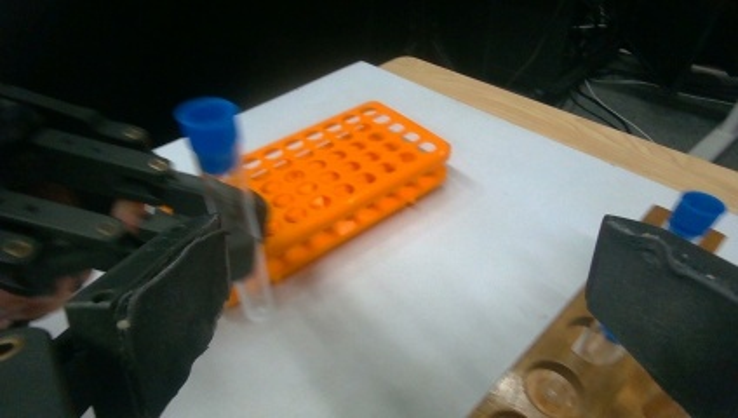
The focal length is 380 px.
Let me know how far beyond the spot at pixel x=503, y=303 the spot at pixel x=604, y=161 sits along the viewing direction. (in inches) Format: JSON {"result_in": 5.4}
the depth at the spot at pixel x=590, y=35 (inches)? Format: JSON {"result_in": 62.1}
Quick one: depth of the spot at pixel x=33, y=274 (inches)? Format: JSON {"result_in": 4.5}
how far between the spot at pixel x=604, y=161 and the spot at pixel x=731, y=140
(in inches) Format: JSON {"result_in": 53.9}
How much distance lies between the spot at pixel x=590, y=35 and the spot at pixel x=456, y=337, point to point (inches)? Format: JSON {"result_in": 70.0}
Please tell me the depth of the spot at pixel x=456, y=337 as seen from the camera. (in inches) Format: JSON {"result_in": 10.3}
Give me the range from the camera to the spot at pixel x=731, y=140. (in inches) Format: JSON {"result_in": 51.8}
